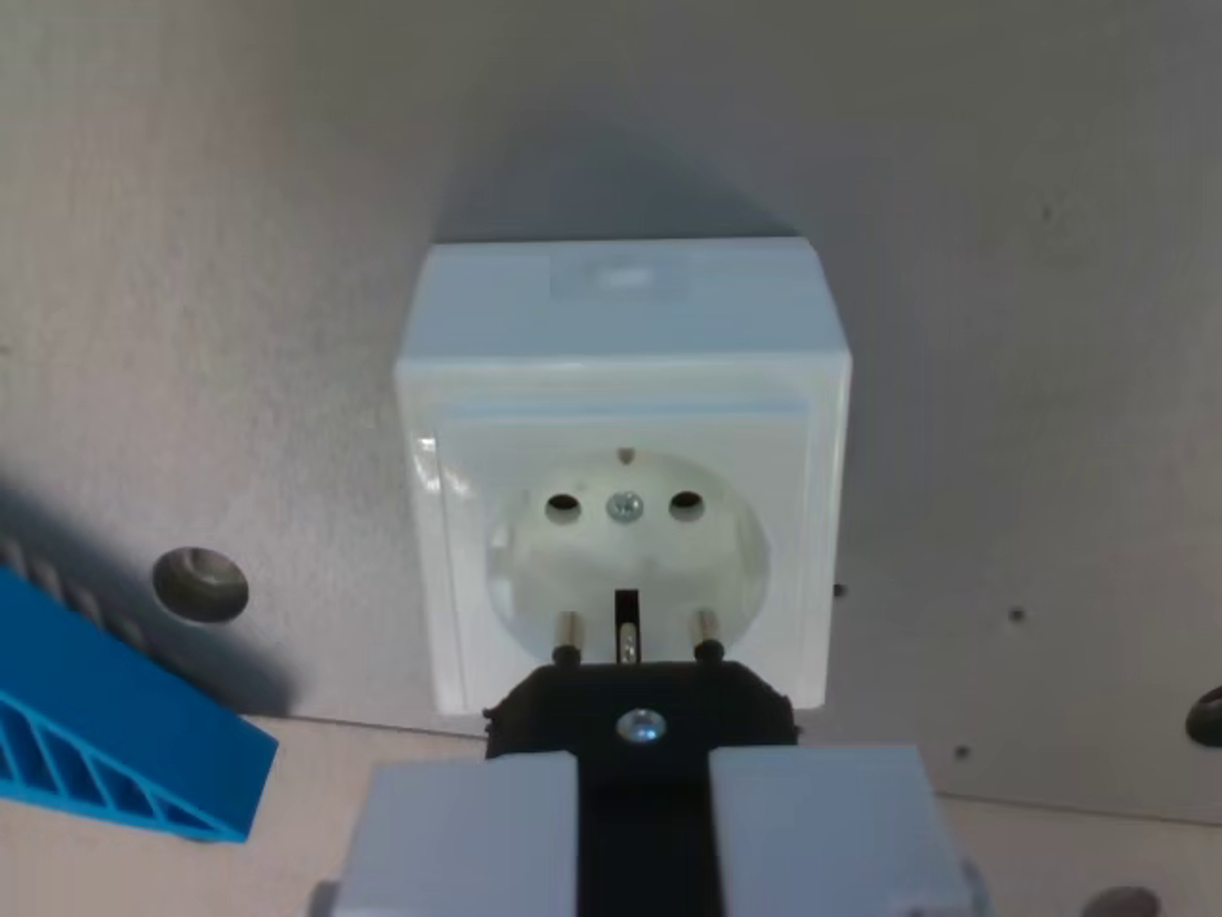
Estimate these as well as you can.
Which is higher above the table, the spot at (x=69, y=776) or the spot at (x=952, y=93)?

the spot at (x=69, y=776)

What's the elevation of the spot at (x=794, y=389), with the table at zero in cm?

4.8 cm

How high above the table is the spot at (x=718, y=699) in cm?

9.6 cm

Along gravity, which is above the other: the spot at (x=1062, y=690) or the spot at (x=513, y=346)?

the spot at (x=513, y=346)

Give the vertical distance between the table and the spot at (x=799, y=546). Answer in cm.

5.0 cm

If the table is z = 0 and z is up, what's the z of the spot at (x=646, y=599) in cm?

3.6 cm

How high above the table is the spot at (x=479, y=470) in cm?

5.1 cm

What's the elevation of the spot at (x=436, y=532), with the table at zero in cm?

5.1 cm

